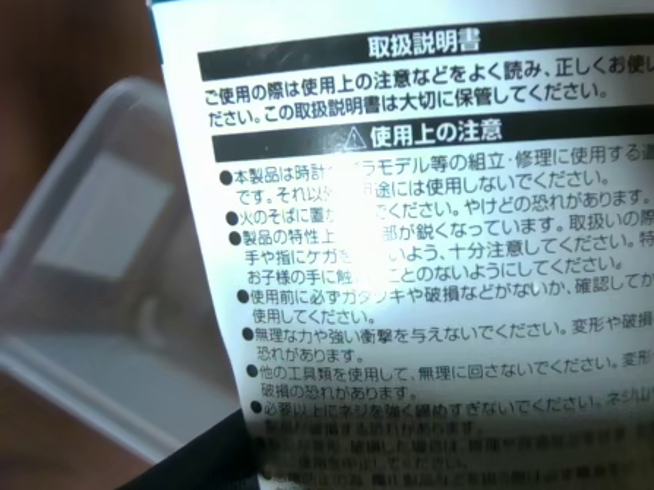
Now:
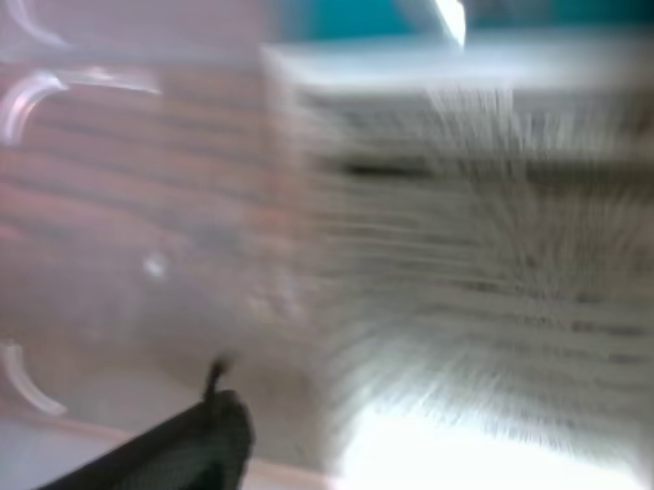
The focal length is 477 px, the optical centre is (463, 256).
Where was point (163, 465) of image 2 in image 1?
on the gripper
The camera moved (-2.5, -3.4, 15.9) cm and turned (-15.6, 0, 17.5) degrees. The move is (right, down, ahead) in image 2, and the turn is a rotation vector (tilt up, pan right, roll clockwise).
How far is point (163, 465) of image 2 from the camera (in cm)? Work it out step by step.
In image 1: it moves with the camera, so can't triangulate
Estimated depth ≈ 7.0 cm
